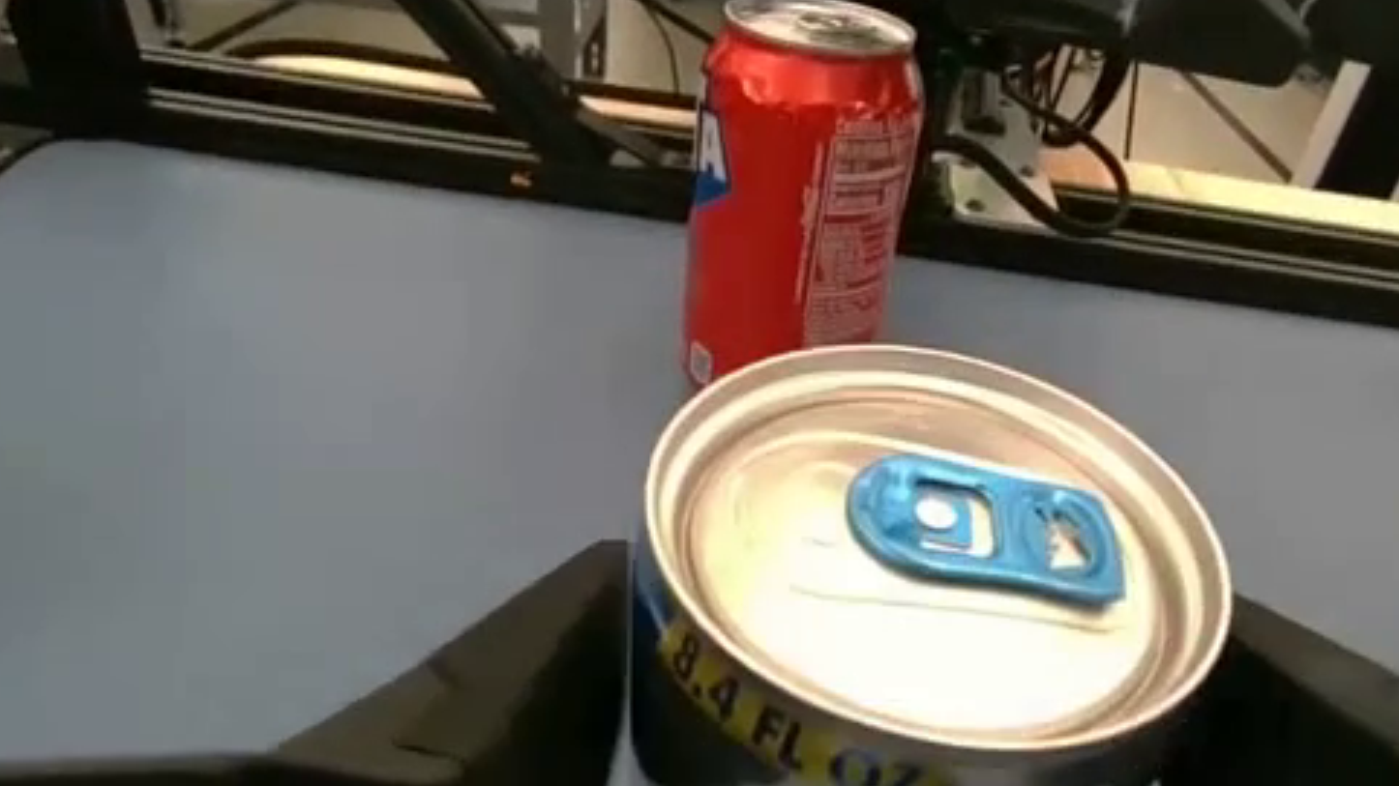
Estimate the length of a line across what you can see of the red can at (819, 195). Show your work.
Actual size ≈ 5.9 cm
Endpoints: (698, 185), (903, 203)
Apparent size = √((903 - 698)² + (203 - 185)²) = 206 px
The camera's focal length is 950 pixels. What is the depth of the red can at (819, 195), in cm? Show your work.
Depth = focal length · actual size / apparent size = 950 · 5.9 / 206 = 27.2 cm
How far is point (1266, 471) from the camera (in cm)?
32.4
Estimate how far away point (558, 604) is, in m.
0.086
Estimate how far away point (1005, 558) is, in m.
0.080
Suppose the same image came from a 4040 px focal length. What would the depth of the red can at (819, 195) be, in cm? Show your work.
Depth = focal length · actual size / apparent size = 4040 · 5.9 / 206 = 115.7 cm
